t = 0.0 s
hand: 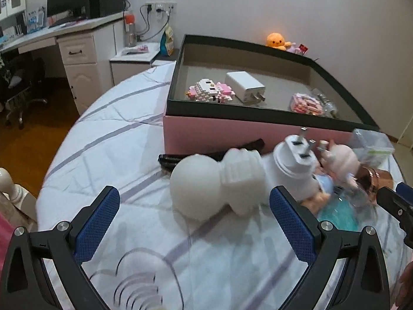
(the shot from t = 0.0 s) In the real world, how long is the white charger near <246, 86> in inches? 2.6 inches
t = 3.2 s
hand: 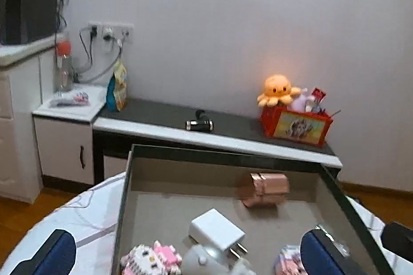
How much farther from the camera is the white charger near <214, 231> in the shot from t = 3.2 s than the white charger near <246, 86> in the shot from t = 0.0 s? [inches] 1.9 inches
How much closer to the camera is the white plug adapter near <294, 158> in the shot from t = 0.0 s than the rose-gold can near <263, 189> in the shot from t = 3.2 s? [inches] 8.9 inches
